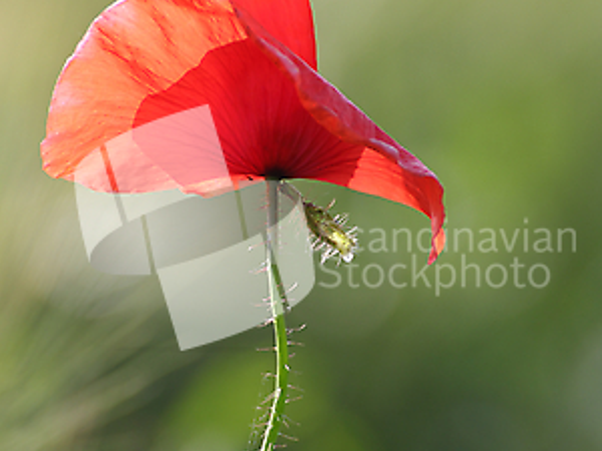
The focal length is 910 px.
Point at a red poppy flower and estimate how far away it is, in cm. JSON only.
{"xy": [223, 91], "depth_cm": 15.2}
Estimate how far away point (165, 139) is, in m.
0.160
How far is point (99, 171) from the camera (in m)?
0.166
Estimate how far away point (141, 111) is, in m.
0.154
